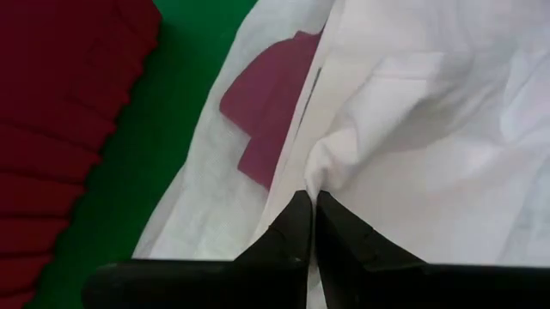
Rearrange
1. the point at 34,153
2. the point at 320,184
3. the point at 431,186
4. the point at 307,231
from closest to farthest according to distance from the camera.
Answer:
1. the point at 307,231
2. the point at 320,184
3. the point at 431,186
4. the point at 34,153

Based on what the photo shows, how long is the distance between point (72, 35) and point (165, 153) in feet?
0.362

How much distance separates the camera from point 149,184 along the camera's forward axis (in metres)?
0.246

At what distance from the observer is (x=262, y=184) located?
0.504 ft

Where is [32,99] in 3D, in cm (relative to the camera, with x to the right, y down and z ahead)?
(-16.8, -3.9, 18.8)

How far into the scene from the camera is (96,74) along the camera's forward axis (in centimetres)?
23.1

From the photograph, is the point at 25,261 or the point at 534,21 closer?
the point at 534,21

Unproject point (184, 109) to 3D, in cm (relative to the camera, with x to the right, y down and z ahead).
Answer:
(-8.8, -4.5, 26.1)

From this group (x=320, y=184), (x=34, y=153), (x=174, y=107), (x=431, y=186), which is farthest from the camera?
(x=174, y=107)

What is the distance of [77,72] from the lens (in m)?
0.214

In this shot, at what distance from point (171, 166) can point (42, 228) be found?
0.113 m

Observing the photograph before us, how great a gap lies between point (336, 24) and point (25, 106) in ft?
0.688

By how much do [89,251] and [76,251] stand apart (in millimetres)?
13

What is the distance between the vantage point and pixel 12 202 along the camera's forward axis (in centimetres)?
19.6

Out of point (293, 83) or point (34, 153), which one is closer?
point (293, 83)

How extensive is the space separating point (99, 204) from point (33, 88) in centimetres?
11.0

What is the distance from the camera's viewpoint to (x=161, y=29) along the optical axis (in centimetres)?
29.4

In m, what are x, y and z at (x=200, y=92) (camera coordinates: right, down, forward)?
(-0.073, -0.062, 0.263)

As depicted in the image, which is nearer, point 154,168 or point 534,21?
point 534,21

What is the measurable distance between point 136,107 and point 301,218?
0.821 ft

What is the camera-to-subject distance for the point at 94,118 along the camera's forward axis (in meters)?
0.243

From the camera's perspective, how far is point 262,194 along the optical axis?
0.163 m

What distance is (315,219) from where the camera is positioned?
0.090 metres
